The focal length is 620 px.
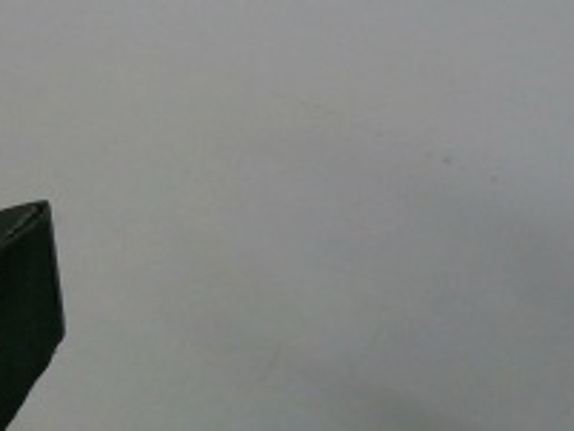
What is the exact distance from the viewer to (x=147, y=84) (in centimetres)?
21.8

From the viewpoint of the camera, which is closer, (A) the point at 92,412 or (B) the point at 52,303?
(B) the point at 52,303

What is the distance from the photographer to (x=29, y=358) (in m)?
0.085

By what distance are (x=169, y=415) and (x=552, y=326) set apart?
9.4 centimetres

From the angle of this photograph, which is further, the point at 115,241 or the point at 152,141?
the point at 152,141

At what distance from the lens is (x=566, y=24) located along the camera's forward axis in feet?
0.748

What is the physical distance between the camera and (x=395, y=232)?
0.173 meters

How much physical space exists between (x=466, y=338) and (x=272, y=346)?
4.7 cm

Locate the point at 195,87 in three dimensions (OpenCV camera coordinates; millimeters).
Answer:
(-32, -45, 216)

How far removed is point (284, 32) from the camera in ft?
0.766

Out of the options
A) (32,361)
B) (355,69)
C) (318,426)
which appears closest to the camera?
(32,361)

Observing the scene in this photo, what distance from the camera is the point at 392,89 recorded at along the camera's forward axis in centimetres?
21.0

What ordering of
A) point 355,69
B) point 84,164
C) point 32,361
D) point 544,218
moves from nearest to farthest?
point 32,361
point 544,218
point 84,164
point 355,69

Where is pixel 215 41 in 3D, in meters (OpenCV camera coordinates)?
(-0.027, -0.066, 0.232)

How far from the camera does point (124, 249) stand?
0.571ft

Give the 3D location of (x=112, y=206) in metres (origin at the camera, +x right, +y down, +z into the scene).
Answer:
(-0.052, -0.003, 0.184)

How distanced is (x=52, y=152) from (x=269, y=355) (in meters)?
0.101

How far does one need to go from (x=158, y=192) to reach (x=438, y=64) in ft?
0.354

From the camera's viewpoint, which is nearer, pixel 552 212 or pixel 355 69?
pixel 552 212

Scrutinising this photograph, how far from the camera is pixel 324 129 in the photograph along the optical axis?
200 mm

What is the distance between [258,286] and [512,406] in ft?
0.220

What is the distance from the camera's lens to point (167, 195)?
186 millimetres
